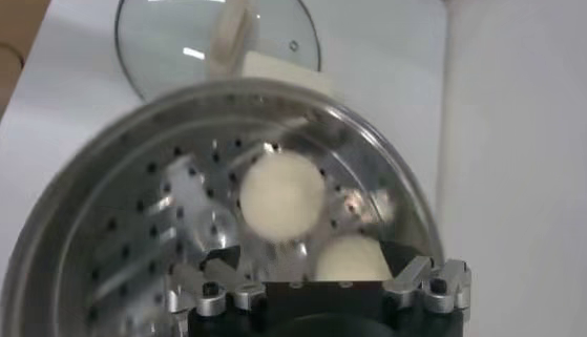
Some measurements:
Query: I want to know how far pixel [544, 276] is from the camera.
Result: Around 39.3 cm.
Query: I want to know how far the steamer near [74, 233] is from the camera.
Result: Around 25.3 cm.
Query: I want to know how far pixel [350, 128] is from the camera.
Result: Around 28.5 cm.
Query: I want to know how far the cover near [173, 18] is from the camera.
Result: Around 48.5 cm.
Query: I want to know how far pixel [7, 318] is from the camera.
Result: Around 18.6 cm.
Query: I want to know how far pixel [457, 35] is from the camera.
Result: Around 62.0 cm.
